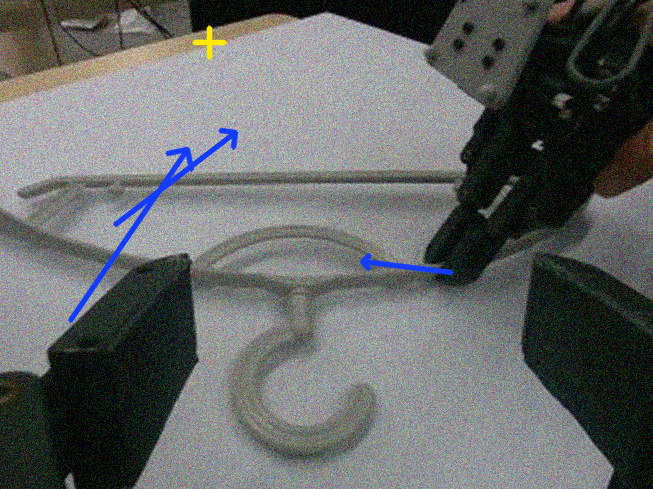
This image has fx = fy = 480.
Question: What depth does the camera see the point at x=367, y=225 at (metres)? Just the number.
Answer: 0.318

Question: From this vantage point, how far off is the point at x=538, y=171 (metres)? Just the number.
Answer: 0.228

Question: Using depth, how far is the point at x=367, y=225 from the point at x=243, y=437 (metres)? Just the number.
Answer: 0.163

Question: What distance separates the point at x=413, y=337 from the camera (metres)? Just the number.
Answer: 0.250

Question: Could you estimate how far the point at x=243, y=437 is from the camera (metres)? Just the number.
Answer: 0.202

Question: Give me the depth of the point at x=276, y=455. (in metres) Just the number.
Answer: 0.197

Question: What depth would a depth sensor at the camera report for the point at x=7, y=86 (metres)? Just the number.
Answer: 0.468

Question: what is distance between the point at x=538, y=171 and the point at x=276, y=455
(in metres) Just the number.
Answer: 0.177

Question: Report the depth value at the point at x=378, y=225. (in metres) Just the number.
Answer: 0.319

